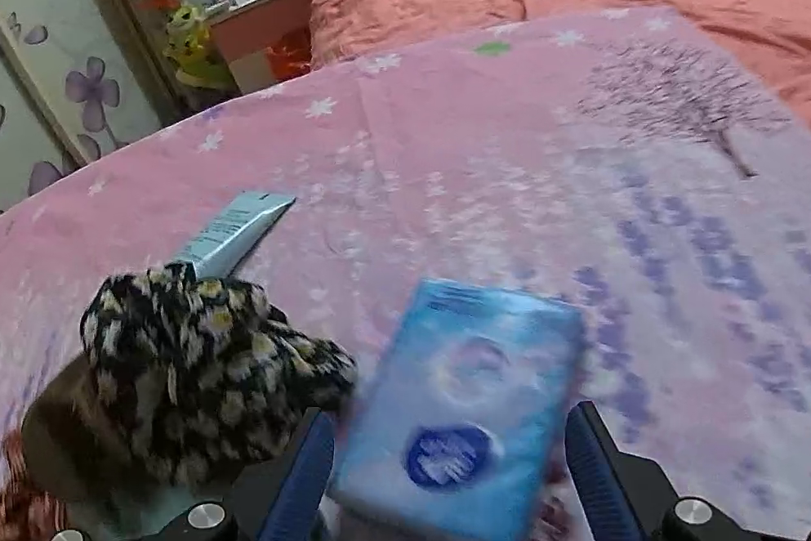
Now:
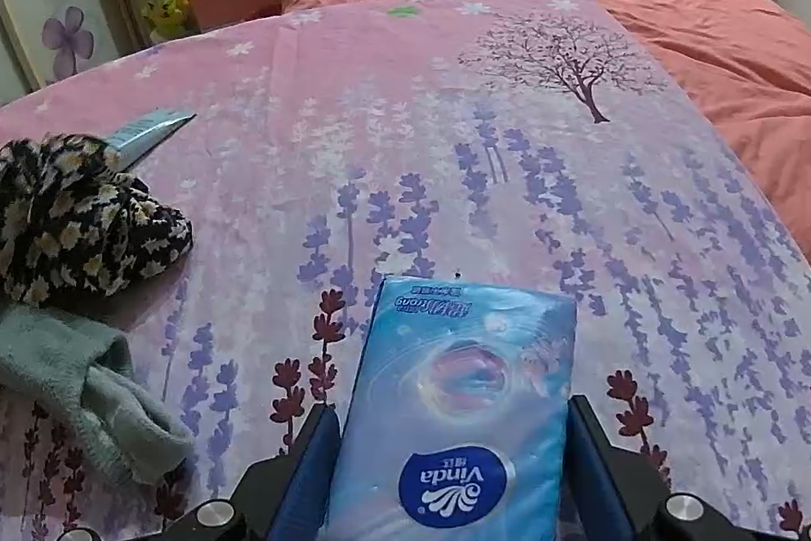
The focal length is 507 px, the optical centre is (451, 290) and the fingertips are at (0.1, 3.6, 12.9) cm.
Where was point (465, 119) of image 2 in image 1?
[618, 188]
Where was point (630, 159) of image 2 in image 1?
[789, 222]
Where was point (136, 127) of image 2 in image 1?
[229, 221]
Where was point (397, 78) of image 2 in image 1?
[524, 139]
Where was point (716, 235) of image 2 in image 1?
out of view
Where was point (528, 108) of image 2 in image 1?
[675, 167]
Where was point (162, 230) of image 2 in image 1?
[330, 378]
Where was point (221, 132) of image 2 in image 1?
[337, 222]
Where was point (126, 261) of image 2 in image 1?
[291, 417]
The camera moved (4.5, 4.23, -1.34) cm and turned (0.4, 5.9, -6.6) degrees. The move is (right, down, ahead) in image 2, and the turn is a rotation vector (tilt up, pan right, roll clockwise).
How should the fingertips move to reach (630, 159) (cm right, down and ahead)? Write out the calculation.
Same point in image 1: (789, 222)
Lens distortion: significant, but it mostly cancels in the depth
Corrected for the turn = (789, 222) rotated by (-0.4, -5.9, 6.6) degrees = (723, 264)
Disparity in y = 264 − 159 = 105 px
Pixels from centre = 264 − 290 = -26 px
Depth = (focal length × move down − pixels from centre × move ahead) / disparity = (507 × 4.23 − (-26) × (-1.34)) / 105 = (2144.61 − 34.84) / 105 = 2109.77 / 105 = 20.1 cm
Right of the camera ≈ 7.6 cm
Down from the camera ≈ -5.5 cm
From the fingertips = (right, down, depth) − fingertips = (7.6, -5.5, 20.1) − (0.1, 3.6, 12.9) = (7.5, -9.1, 7.2) cm
Would the fingertips close on that exact spot? no
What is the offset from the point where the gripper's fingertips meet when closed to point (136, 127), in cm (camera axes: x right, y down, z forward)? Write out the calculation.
Same point in image 1: (229, 221)
Lens distortion: too large to triangulate
Depth ≈ 21.5 cm
Right of the camera ≈ -16.3 cm
Down from the camera ≈ -8.4 cm
From the fingertips = (right, down, depth) − fingertips = (-16.3, -8.4, 21.5) − (0.1, 3.6, 12.9) = (-16.4, -12.0, 8.6) cm
Would the fingertips close on that exact spot? no
